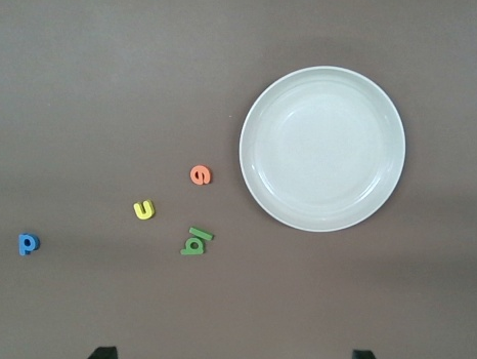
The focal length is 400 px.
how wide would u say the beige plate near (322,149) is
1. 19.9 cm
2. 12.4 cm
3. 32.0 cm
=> 1. 19.9 cm
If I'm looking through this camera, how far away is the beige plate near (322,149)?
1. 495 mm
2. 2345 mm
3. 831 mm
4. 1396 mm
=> 1. 495 mm
